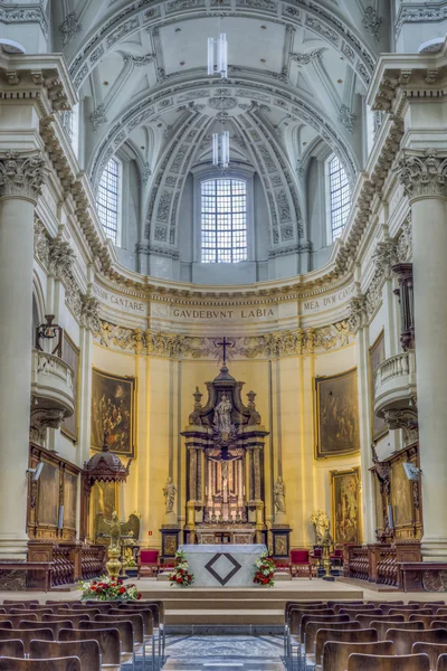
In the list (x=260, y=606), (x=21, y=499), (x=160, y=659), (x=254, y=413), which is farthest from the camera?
(x=254, y=413)

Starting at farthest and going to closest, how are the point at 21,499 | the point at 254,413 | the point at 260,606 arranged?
1. the point at 254,413
2. the point at 21,499
3. the point at 260,606

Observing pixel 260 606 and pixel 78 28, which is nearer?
pixel 260 606

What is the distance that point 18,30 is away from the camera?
74.8 ft

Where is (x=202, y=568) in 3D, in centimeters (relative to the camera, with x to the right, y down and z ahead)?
(-45, 507, 1883)

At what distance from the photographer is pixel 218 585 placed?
737 inches

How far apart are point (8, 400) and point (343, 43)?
1497 cm

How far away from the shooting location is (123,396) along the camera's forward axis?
3397cm

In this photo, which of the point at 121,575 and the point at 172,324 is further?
the point at 172,324

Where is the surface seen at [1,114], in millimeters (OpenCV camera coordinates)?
(-5599, -5571, 21828)

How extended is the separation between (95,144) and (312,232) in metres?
10.5

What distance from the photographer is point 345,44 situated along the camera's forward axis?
26.2m

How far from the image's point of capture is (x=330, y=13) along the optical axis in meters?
26.0

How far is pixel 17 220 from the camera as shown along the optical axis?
2106 centimetres

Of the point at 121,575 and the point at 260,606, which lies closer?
the point at 260,606

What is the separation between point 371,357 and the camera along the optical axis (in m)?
29.6

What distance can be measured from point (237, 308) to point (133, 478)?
8.48m

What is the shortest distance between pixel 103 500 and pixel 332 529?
8.64 meters

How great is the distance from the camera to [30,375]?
20719 mm

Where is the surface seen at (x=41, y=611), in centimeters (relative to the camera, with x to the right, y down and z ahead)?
(-199, 301, 946)

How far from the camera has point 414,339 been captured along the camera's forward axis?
69.9 feet

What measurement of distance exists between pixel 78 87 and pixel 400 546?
1652cm

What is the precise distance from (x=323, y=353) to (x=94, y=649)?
93.8 feet
